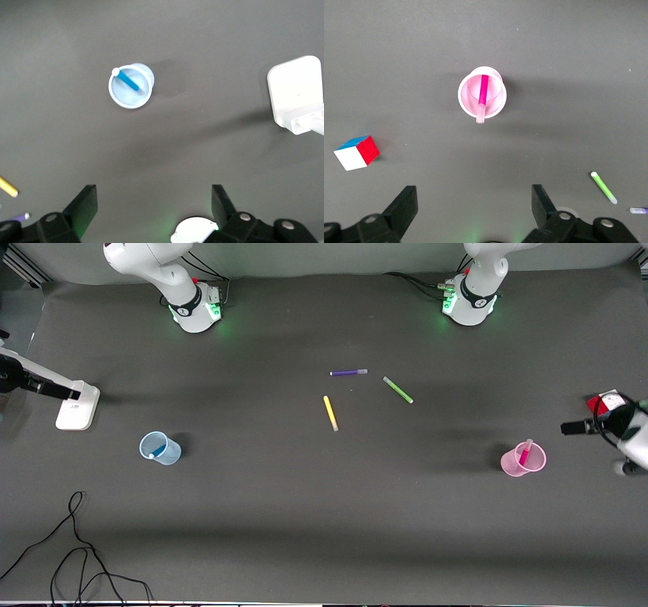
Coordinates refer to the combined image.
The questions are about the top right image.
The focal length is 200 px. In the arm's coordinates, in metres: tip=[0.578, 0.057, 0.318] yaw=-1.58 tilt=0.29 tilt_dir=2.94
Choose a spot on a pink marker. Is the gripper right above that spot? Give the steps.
Pink marker: at (483, 96)
Where the gripper would land: (489, 105)
Error right in the picture ≈ -0.011 m
Error up in the picture ≈ 0.024 m
Picture right, in the arm's axes = (cos(yaw), sin(yaw)) = (cos(-1.58), sin(-1.58)) = (-0.009, -1.000)
Picture up, in the arm's axes = (-sin(yaw), cos(yaw)) = (1.000, -0.009)
Move = error right · picture right + error up · picture up = -0.011 · (-0.009, -1.000) + 0.024 · (1.000, -0.009) = (0.024, 0.011) m
Target = tip + move = (0.578, 0.057) + (0.024, 0.011) = (0.602, 0.068) m
Distance to move = √(0.024² + 0.011²) = 0.026 m
Lined up (within 0.02 m)? 0.026 ≥ 0.02, so no
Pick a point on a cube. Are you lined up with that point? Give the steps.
Cube: at (357, 153)
Where the gripper would land: (489, 105)
Error right in the picture ≈ -0.325 m
Error up in the picture ≈ -0.117 m
Picture right, in the arm's axes = (cos(yaw), sin(yaw)) = (cos(-1.58), sin(-1.58)) = (-0.009, -1.000)
Picture up, in the arm's axes = (-sin(yaw), cos(yaw)) = (1.000, -0.009)
Move = error right · picture right + error up · picture up = -0.325 · (-0.009, -1.000) + (-0.117) · (1.000, -0.009) = (-0.114, 0.326) m
Target = tip + move = (0.578, 0.057) + (-0.114, 0.326) = (0.464, 0.383) m
Distance to move = √((-0.114)² + 0.326²) = 0.345 m
Lined up (within 0.02 m)? 0.345 ≥ 0.02, so no
